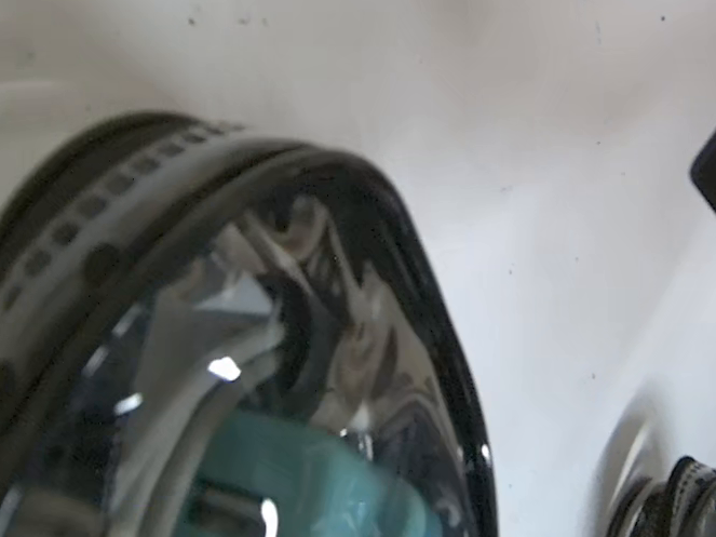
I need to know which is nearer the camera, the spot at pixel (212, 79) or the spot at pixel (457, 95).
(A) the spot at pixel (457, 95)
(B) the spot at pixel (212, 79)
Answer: B
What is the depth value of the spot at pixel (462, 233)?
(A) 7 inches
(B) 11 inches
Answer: A
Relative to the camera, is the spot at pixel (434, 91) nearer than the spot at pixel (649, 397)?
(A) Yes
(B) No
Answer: A
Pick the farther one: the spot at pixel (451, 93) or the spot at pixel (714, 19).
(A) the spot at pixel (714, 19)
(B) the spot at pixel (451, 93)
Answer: A
